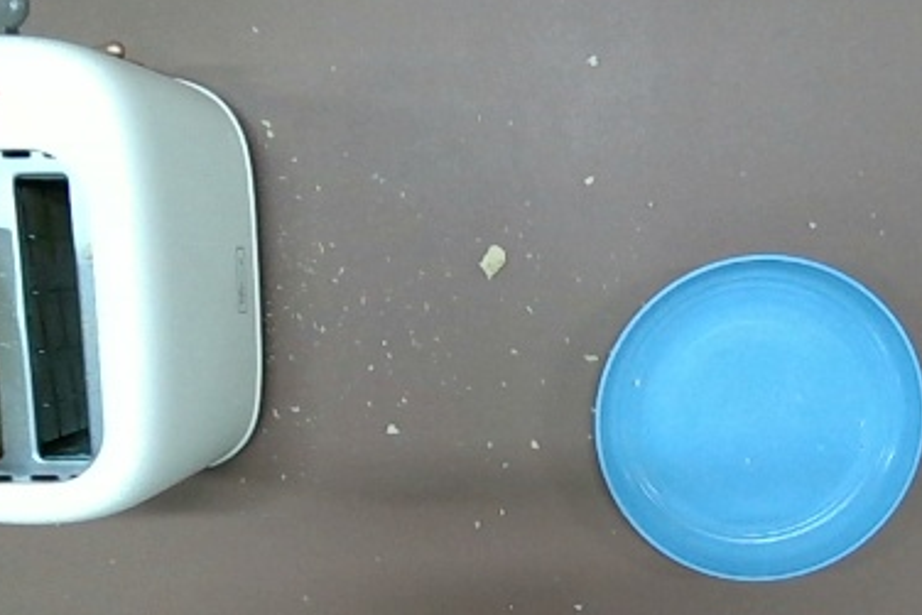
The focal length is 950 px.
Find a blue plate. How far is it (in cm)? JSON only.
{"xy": [761, 403], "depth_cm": 58.4}
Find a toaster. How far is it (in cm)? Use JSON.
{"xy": [101, 170], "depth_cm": 41.5}
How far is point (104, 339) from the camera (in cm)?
42.3
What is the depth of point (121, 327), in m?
0.423
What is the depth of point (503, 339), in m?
0.585
